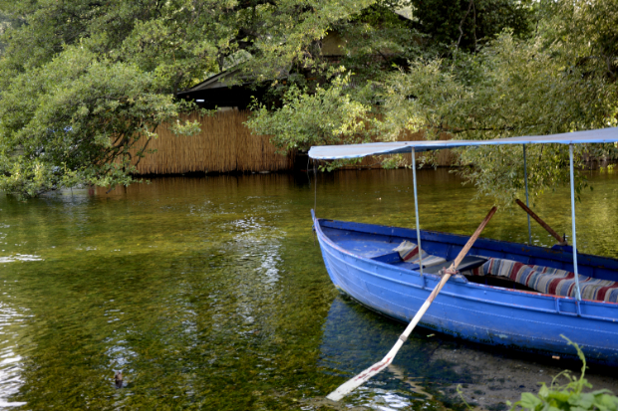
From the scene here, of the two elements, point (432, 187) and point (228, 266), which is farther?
point (432, 187)

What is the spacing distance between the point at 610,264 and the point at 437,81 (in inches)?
227

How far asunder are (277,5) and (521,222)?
10.6 metres

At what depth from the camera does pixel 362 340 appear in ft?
19.5

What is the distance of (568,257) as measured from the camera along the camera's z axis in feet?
21.2

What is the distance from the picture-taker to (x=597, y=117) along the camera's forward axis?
25.6 ft

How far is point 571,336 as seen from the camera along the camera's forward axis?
4.93 m

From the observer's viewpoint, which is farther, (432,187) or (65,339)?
(432,187)

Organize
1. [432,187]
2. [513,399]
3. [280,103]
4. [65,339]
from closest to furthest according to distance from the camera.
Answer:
[513,399]
[65,339]
[432,187]
[280,103]

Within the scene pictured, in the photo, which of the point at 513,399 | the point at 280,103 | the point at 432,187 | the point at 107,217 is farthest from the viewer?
the point at 280,103

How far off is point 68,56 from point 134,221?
4.93 metres

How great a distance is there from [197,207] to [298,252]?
6302 millimetres

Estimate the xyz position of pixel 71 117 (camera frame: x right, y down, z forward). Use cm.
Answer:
(-622, -229, 1448)

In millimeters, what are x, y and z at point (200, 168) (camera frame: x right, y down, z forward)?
(-4548, -1551, 23297)

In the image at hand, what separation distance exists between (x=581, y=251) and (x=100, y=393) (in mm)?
7492

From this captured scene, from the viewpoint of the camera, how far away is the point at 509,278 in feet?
21.9

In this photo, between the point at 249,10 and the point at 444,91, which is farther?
the point at 249,10

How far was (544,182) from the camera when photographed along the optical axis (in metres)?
9.20

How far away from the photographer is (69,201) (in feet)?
59.4

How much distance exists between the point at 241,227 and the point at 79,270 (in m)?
4.01

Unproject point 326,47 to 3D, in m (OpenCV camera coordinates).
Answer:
(0.68, -6.21, 21.72)

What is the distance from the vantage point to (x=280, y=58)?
1728 cm

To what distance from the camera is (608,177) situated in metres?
19.2
